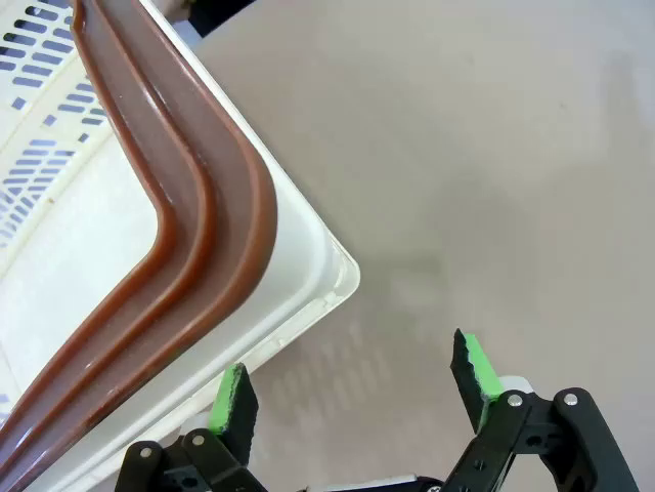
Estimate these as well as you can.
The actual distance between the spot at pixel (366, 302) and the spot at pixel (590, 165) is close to 20.5 centimeters.
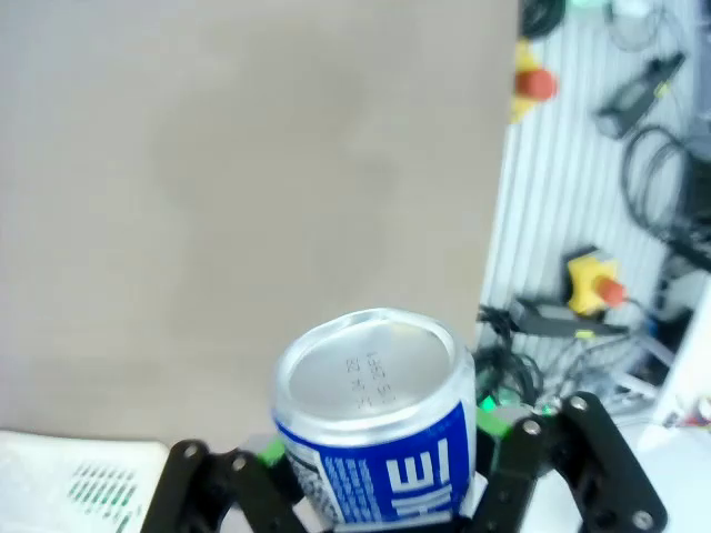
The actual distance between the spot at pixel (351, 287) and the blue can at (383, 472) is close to 27.0 centimeters.
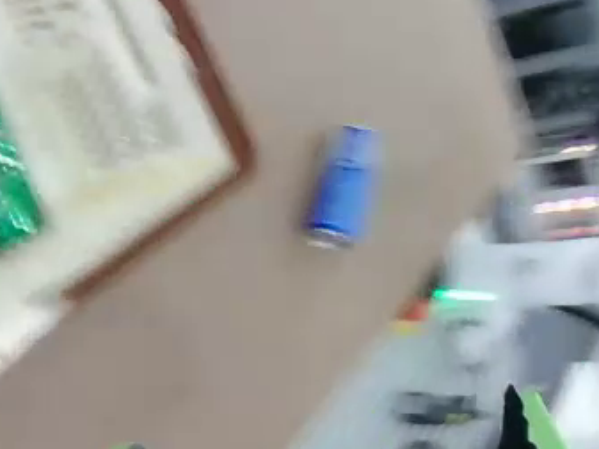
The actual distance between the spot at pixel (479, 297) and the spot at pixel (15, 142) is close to 84.3 centimeters.
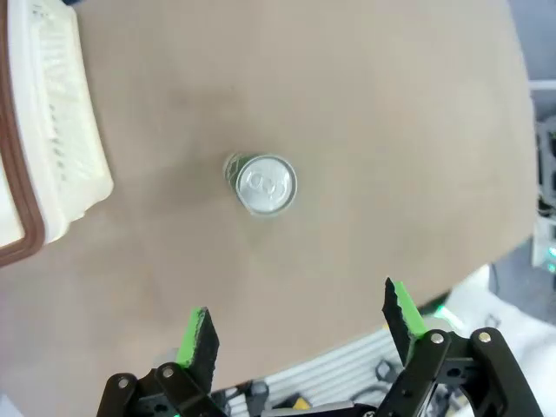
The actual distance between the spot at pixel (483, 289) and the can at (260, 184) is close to 68.2 centimeters.
